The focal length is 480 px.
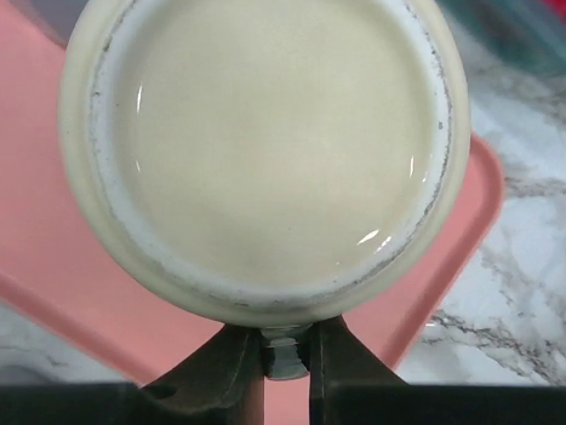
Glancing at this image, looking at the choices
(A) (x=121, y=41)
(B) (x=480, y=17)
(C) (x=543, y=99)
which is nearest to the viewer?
(A) (x=121, y=41)

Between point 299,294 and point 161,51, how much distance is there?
54 mm

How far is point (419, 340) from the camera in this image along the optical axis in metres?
0.280

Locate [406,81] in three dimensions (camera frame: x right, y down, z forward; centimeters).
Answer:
(2.5, -2.6, 9.4)

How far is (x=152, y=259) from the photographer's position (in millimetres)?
95

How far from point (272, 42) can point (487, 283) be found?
0.794 feet

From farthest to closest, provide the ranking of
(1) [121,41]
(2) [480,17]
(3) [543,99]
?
1. (3) [543,99]
2. (2) [480,17]
3. (1) [121,41]

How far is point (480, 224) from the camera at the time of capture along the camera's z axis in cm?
27.4

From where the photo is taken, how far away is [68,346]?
0.879 feet

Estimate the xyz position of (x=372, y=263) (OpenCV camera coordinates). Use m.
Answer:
(0.019, 0.011, 0.099)

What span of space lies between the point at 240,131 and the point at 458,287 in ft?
0.749

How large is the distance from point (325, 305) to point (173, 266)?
0.106ft

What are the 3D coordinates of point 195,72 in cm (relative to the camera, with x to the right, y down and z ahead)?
(-1.6, -2.6, 9.2)

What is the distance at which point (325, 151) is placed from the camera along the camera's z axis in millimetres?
96

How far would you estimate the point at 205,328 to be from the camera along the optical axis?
0.270 m

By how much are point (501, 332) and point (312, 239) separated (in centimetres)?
23.7

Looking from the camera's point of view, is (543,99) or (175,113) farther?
(543,99)

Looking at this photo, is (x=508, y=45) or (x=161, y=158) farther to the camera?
(x=508, y=45)

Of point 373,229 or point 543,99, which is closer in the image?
point 373,229

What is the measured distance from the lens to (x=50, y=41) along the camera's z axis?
0.265 m

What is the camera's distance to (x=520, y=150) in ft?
0.930

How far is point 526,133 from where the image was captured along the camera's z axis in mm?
284

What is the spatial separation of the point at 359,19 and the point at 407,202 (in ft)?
0.121
